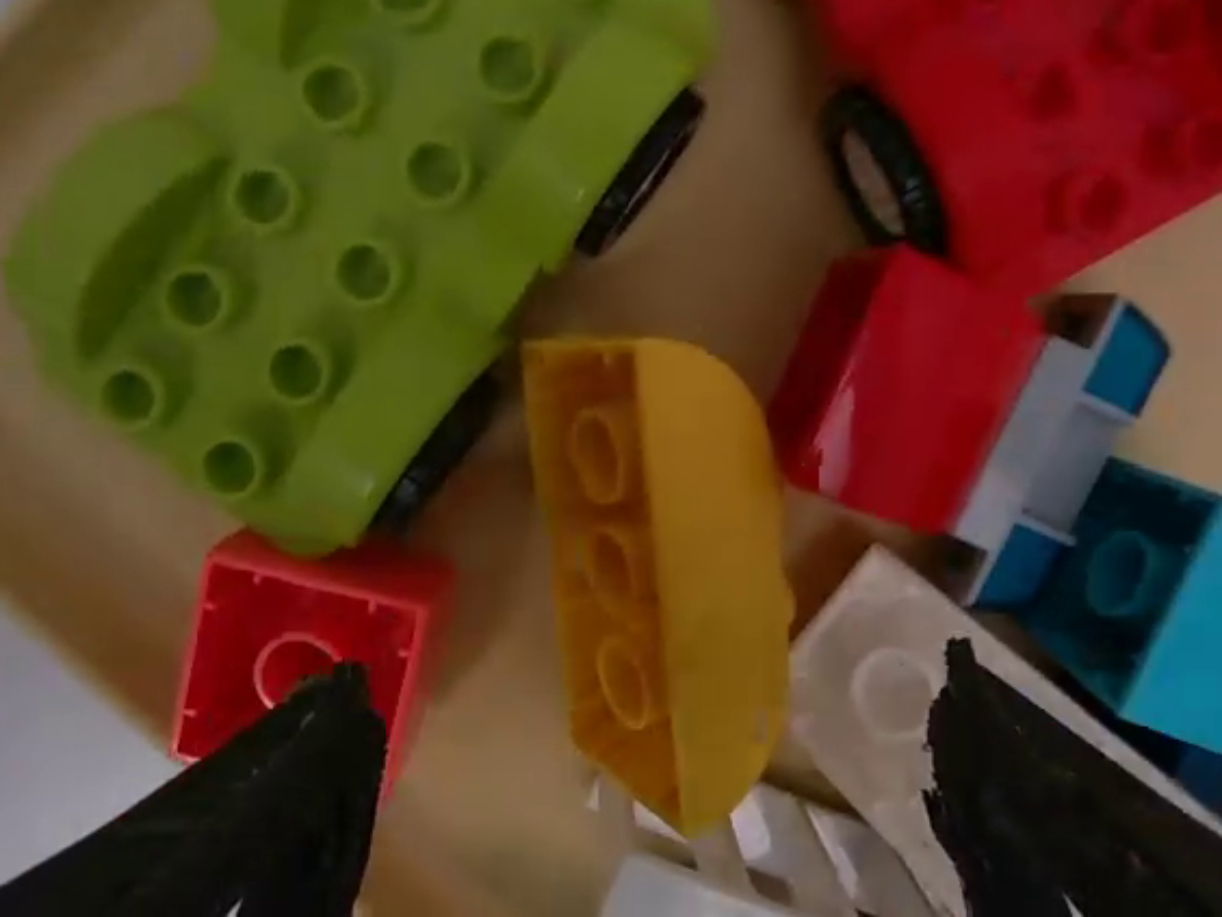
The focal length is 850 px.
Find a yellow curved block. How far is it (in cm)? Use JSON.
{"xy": [683, 571], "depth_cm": 10.2}
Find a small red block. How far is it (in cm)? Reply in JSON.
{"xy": [304, 649], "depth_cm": 12.2}
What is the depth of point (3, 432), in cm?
13.6
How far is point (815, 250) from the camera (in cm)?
13.4
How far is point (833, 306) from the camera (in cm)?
12.1
